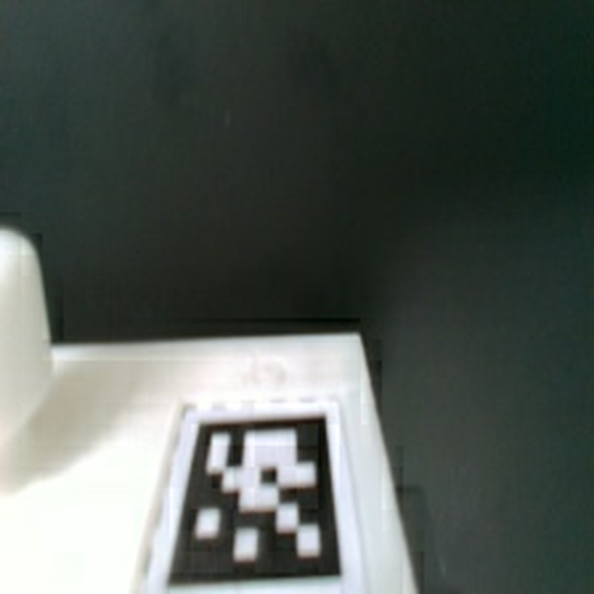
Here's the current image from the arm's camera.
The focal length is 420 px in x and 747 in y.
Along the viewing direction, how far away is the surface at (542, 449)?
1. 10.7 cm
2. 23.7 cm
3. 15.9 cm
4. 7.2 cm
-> 1
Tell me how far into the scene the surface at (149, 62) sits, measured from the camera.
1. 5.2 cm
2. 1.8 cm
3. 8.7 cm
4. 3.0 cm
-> 3
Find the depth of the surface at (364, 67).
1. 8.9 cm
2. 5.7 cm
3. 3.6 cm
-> 1
